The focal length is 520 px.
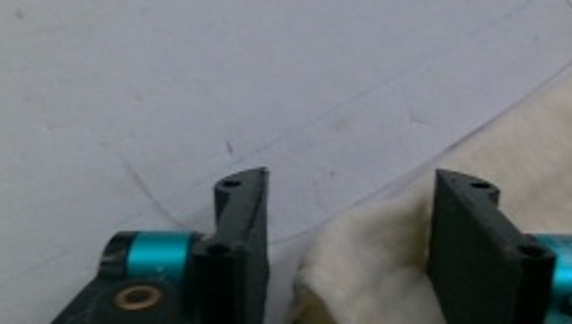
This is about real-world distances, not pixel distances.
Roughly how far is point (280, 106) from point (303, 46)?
2.2 cm

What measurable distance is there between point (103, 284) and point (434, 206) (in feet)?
0.19

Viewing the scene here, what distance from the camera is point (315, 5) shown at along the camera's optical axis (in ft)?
0.50

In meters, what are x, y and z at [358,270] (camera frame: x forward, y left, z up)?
(0.087, -0.012, -0.019)

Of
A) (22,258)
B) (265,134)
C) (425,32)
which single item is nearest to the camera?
(22,258)

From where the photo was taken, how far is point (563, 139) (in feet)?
0.43

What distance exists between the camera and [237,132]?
12.6 centimetres

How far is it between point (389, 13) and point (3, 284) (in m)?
0.12

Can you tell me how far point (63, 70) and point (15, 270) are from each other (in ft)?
0.18

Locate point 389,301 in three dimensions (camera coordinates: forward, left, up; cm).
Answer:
(8.6, -1.8, -2.4)

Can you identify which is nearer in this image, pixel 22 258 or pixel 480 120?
pixel 22 258

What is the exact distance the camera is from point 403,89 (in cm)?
13.8

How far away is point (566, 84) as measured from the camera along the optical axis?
144 millimetres

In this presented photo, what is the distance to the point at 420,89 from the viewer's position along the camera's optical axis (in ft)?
0.46

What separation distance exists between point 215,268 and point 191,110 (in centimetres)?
6.6

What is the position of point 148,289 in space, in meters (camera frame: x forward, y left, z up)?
(0.070, 0.019, -0.017)

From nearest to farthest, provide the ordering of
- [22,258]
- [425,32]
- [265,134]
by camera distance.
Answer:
1. [22,258]
2. [265,134]
3. [425,32]

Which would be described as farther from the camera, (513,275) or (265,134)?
(265,134)

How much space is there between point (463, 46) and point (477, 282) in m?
0.09

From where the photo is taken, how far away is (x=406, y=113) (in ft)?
0.44

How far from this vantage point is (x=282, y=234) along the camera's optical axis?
113mm

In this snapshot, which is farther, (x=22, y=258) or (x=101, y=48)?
(x=101, y=48)

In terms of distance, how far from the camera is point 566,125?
0.14 meters
